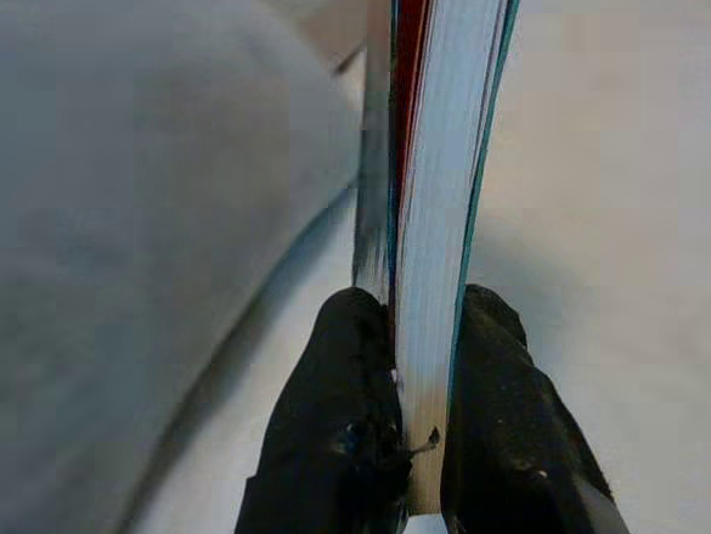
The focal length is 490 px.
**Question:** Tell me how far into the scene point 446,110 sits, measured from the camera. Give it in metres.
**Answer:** 0.061

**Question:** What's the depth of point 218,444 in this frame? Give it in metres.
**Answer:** 0.269

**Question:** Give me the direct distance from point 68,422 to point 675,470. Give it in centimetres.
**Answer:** 25.5

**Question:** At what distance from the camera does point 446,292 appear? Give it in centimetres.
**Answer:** 6.4

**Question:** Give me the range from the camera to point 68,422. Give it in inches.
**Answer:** 8.0

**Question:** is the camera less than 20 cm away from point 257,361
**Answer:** No.

